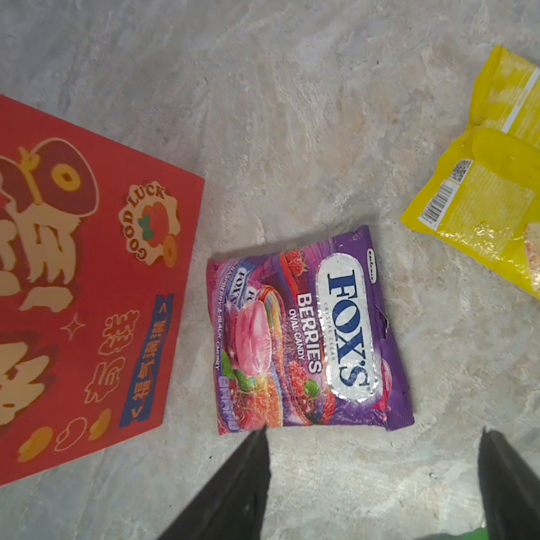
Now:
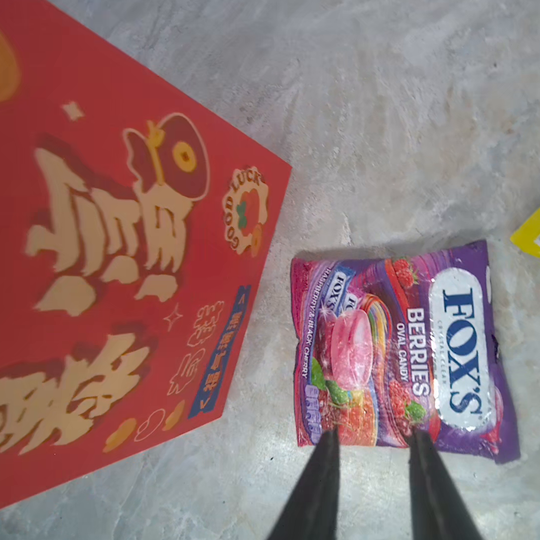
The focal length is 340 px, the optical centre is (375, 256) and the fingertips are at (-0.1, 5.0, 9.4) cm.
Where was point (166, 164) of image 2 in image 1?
[44, 185]
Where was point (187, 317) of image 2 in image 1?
[91, 326]
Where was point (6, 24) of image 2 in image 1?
out of view
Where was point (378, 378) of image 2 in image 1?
[278, 362]
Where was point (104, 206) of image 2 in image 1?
out of view
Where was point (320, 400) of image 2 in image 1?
[230, 389]
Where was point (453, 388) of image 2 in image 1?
[341, 364]
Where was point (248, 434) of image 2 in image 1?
[188, 437]
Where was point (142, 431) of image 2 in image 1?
[62, 440]
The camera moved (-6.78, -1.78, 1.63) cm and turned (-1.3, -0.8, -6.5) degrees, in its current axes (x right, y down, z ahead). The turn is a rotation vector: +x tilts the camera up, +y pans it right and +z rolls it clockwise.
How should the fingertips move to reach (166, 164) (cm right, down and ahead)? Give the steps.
Match in image 1: (44, 185)
Lens distortion: small
With the camera's turn undone = (44, 185) rotated by (1.3, 0.8, 6.5) degrees = (62, 141)
Parallax in x = 62 - 166 = -104 px
Pixels from centre = 62 - 375 = -313 px
Depth = (focal length · move right - pixels from centre · move ahead) / parallax = (340 · (-6.78) - (-313) · 1.63) / (-104) = (-2305.2 - (-510.19)) / (-104) = -1795.01 / (-104) = 17.3 cm
Right of the camera ≈ -10.6 cm
Down from the camera ≈ -4.4 cm
Offset = (right, down, depth) - fingertips = (-10.6, -4.4, 17.3) - (-0.1, 5.0, 9.4) = (-10.5, -9.4, 7.9) cm
Between the fingers? no
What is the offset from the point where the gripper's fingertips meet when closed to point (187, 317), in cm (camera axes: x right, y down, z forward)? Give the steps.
Match in image 1: (91, 326)
Lens distortion: small
With the camera's turn undone = (91, 326) rotated by (1.3, 0.8, 6.5) degrees = (94, 285)
Parallax in x = 94 - 187 = -93 px
Pixels from centre = 94 - 375 = -281 px
Depth = (focal length · move right - pixels from centre · move ahead) / parallax = (340 · (-6.78) - (-281) · 1.63) / (-93) = (-2305.2 - (-458.03)) / (-93) = -1847.17 / (-93) = 19.9 cm
Right of the camera ≈ -11.0 cm
Down from the camera ≈ 3.3 cm
Offset = (right, down, depth) - fingertips = (-11.0, 3.3, 19.9) - (-0.1, 5.0, 9.4) = (-10.9, -1.7, 10.5) cm
Between the fingers? no
